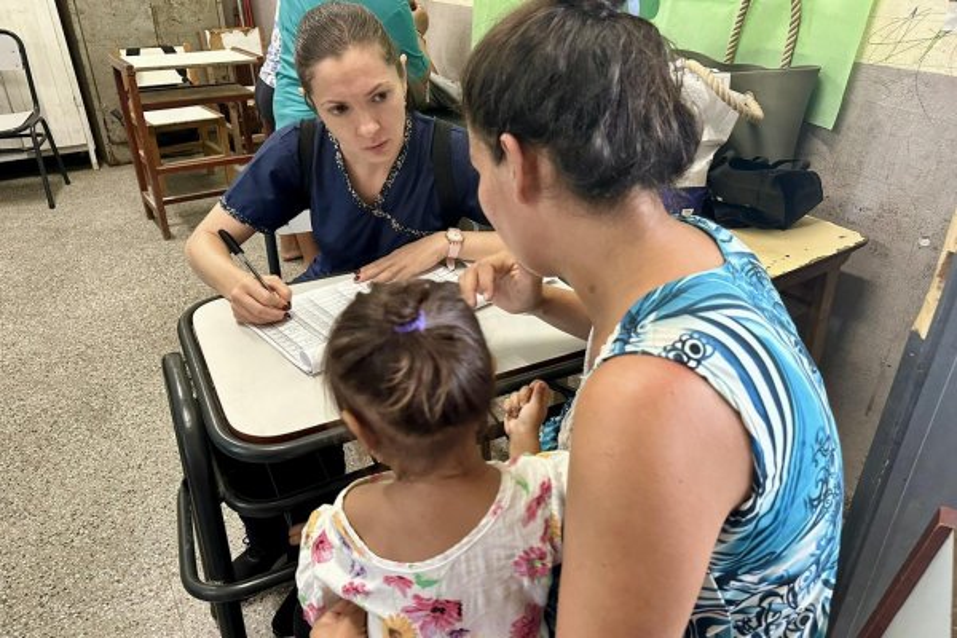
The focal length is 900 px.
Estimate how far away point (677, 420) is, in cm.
83.6
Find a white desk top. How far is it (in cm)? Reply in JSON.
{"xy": [305, 397], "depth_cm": 126.4}
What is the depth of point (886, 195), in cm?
176.2
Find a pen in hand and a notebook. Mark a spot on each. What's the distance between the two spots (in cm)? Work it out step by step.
Pen in hand: at (248, 263), depth ≈ 155.2 cm
Notebook: at (321, 318), depth ≈ 145.7 cm
Offset across the image ≈ 17.2 cm
Depth offset = 155.2 - 145.7 = 9.5 cm
Total distance = √(offset across the image² + depth offset²) = √(17.2² + 9.5²) = 19.6 cm
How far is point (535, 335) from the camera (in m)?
1.429
